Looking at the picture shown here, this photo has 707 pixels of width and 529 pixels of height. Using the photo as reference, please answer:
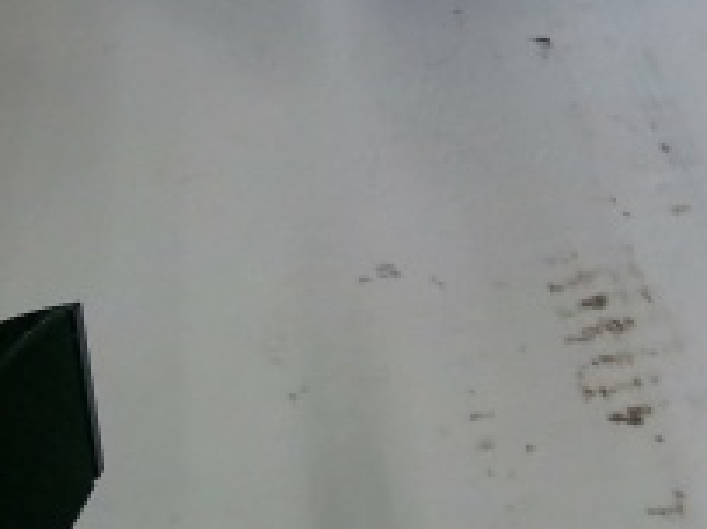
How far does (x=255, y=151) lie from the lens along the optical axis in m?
0.318

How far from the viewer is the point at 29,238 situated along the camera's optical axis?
0.965 ft

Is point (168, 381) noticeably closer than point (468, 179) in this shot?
Yes

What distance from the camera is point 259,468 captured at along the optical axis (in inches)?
10.00

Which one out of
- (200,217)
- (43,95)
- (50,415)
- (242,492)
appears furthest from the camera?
(43,95)

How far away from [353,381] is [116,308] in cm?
9.2

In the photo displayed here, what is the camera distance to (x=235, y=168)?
0.314 metres

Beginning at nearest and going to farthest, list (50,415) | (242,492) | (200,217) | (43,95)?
(50,415) < (242,492) < (200,217) < (43,95)

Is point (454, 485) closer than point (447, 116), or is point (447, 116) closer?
point (454, 485)

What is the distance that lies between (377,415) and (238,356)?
2.14 inches

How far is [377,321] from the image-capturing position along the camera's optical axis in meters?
0.282

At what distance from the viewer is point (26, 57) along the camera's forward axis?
33.8 centimetres

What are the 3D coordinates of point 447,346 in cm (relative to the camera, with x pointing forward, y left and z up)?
(27.8, -3.5, -3.0)

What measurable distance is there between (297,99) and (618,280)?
0.507 ft

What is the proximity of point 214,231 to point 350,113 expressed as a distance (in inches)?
3.19

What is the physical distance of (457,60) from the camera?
13.63 inches

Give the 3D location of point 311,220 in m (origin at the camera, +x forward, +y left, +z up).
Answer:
(0.302, 0.016, 0.017)

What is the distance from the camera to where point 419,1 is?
364 mm

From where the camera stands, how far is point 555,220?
30.6 cm

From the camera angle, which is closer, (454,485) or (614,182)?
(454,485)

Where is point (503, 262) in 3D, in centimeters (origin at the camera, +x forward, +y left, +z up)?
(29.6, -5.9, 0.1)

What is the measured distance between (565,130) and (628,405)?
125 millimetres

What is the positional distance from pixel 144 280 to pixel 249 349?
0.050 m
